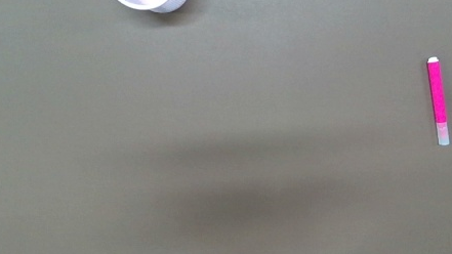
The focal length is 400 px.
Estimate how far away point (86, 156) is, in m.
0.585
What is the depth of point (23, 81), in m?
0.559
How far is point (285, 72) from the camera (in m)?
0.569
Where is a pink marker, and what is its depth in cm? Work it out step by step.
Position in the image: (434, 65)
Endpoints: (432, 58), (445, 145)
Apparent span = sqrt((445 - 432)^2 + (145 - 58)^2) = 88 px
Physical span: about 13.3 cm
Distance from the camera = focal length * physical span / apparent span = 400 * 13.3 / 88 = 60.5 cm
